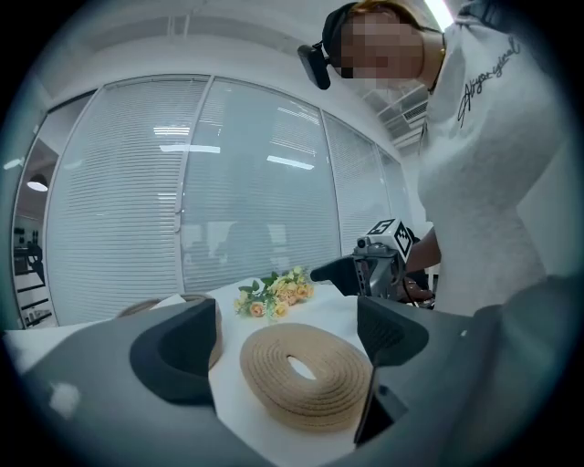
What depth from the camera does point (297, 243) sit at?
89.7 cm

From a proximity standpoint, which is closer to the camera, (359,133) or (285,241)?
(285,241)

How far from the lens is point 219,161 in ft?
2.28

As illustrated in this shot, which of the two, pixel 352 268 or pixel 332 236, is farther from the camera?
pixel 332 236

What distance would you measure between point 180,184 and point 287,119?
0.97 m

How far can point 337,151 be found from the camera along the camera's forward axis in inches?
47.88

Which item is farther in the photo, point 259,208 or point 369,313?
point 259,208

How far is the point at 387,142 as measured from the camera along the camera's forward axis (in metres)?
2.00

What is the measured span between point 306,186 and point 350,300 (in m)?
0.81

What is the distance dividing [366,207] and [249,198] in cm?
118.3

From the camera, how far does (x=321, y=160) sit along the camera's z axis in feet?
3.56

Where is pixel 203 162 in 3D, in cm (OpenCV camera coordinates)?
(-50.7, -39.3, 65.0)

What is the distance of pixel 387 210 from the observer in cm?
161.1

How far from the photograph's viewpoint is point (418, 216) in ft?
6.84

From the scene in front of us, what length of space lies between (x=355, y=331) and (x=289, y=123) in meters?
1.34

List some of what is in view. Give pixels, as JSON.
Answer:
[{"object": "lid", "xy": [306, 376]}]

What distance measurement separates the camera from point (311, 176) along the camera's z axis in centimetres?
101.2

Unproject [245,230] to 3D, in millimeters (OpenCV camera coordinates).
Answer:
(-261, -10, 745)
